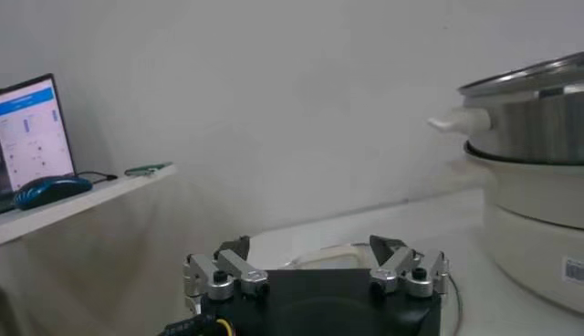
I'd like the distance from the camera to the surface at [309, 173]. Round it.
That's 68 centimeters.

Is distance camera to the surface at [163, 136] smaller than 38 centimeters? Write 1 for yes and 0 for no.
0

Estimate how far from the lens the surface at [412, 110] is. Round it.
Looks like 61 centimeters.

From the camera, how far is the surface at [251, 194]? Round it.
About 71 centimeters from the camera.

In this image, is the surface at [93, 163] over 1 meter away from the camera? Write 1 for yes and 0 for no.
0

